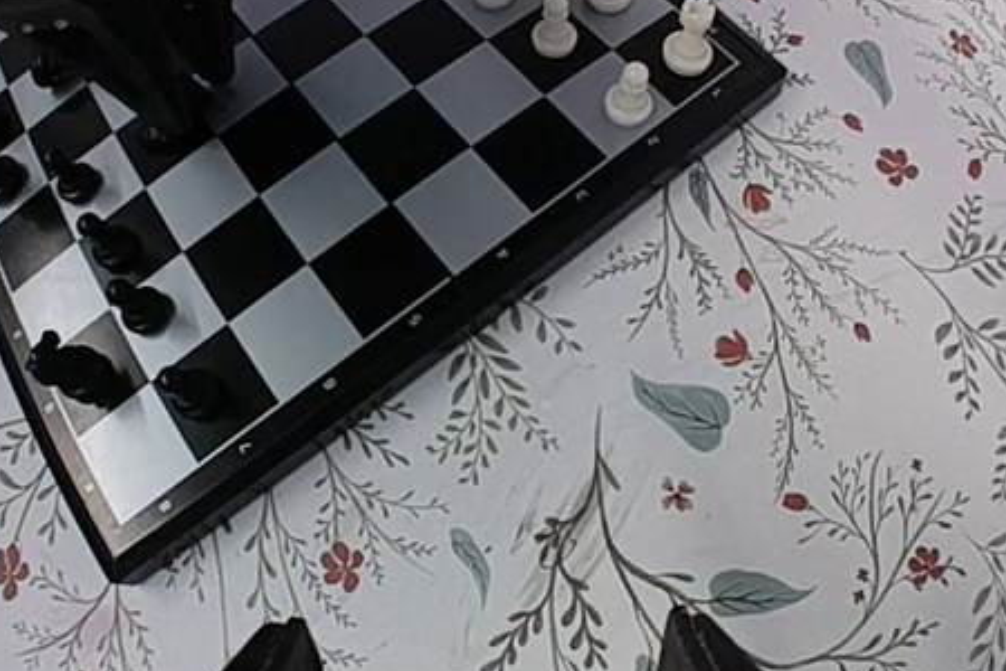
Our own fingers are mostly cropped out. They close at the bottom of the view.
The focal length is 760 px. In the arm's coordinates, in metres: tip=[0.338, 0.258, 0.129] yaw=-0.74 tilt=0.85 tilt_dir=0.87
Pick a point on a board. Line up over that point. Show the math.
Board: pixel (396, 171)
Going straight down, the gripper lands at: (505, 613)
Offset right in the picture ~ -0.031 m
Offset up in the picture ~ 0.137 m
Picture right, in the arm's axes = (cos(yaw), sin(yaw)) = (cos(-0.74), sin(-0.74)) = (0.738, -0.674)
Picture up, in the arm's axes = (-sin(yaw), cos(yaw)) = (0.674, 0.738)
Move = offset right * picture right + offset up * picture up = -0.031 * (0.738, -0.674) + 0.137 * (0.674, 0.738) = (0.069, 0.122) m
Target = tip + move = (0.338, 0.258) + (0.069, 0.122) = (0.407, 0.380) m
Length of the move = sqrt(0.069**2 + 0.122**2) = 0.140 m
Lined up before moving (within 0.02 m)? 0.140 >= 0.02, so no
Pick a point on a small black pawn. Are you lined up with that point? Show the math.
Small black pawn: pixel (79, 182)
Going straight down, the gripper lands at: (505, 613)
Offset right in the picture ~ -0.147 m
Offset up in the picture ~ 0.140 m
Picture right, in the arm's axes = (cos(yaw), sin(yaw)) = (cos(-0.74), sin(-0.74)) = (0.738, -0.674)
Picture up, in the arm's axes = (-sin(yaw), cos(yaw)) = (0.674, 0.738)
Move = offset right * picture right + offset up * picture up = -0.147 * (0.738, -0.674) + 0.140 * (0.674, 0.738) = (-0.014, 0.202) m
Target = tip + move = (0.338, 0.258) + (-0.014, 0.202) = (0.324, 0.460) m
Length of the move = sqrt((-0.014)**2 + 0.202**2) = 0.202 m
Lined up (within 0.02 m)? 0.202 >= 0.02, so no
